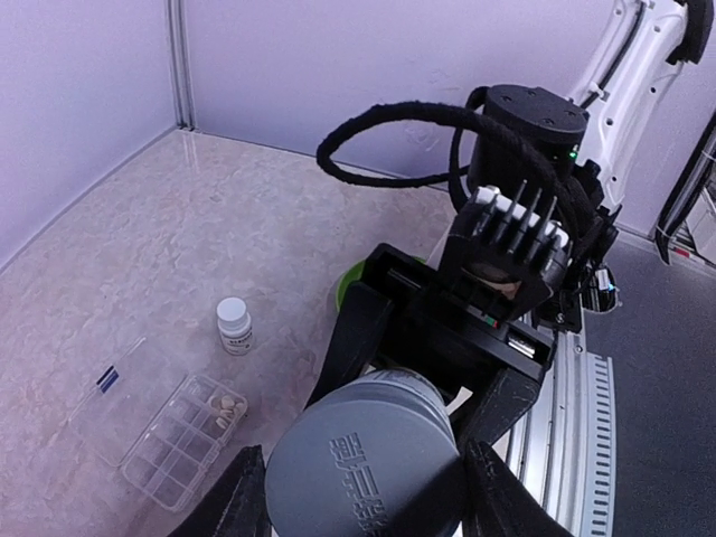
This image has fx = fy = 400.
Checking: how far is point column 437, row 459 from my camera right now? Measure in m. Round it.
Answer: approximately 0.08 m
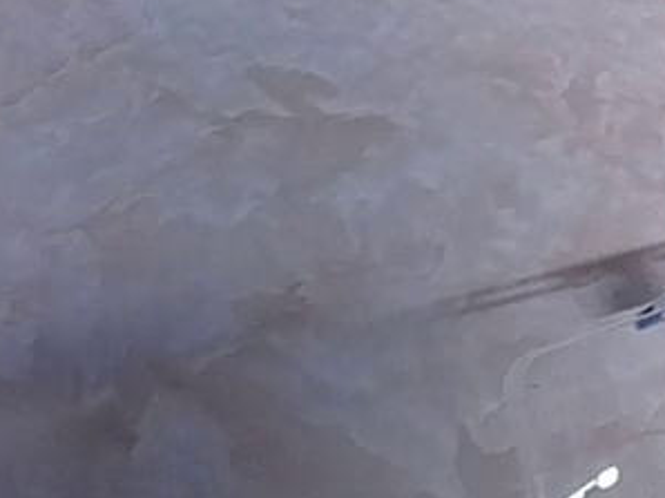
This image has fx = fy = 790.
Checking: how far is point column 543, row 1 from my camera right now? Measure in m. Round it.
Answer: approximately 0.27 m
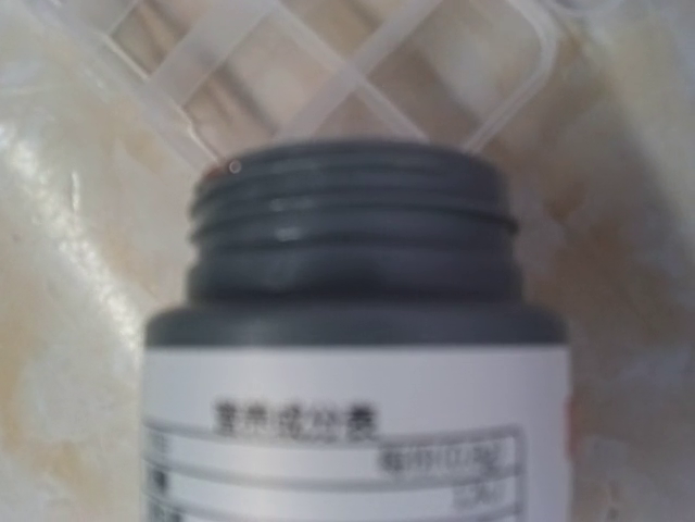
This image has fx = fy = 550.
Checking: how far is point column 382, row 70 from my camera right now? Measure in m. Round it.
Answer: approximately 0.11 m
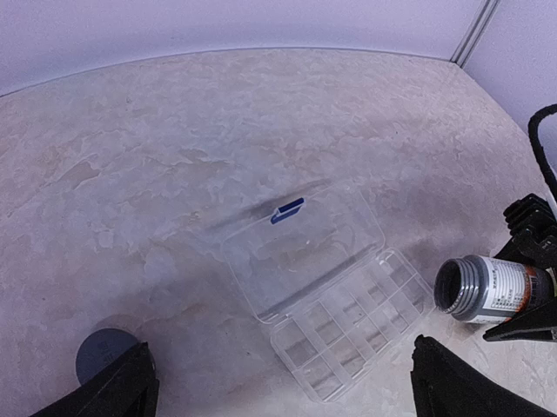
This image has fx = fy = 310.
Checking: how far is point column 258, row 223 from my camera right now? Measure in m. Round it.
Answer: approximately 0.25 m
